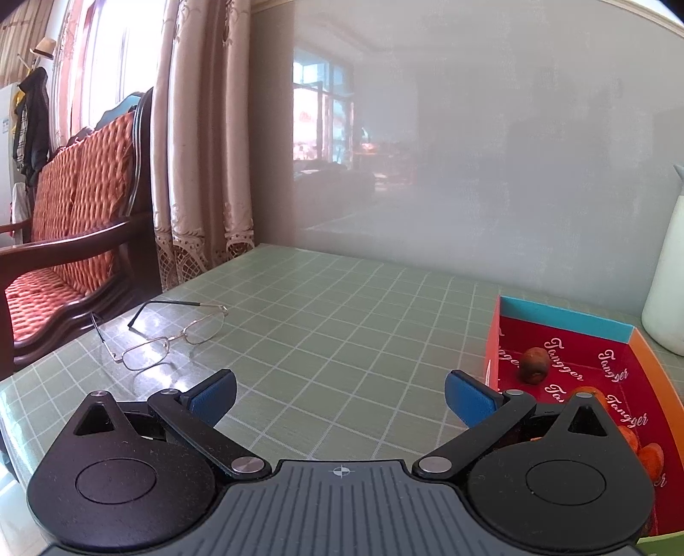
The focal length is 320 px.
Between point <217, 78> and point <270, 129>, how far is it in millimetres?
158 millimeters
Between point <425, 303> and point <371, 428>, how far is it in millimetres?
212 millimeters
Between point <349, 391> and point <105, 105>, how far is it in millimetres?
1540 millimeters
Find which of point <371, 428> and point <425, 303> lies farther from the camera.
point <425, 303>
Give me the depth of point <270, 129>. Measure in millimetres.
562 millimeters
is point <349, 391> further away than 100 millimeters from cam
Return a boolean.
true
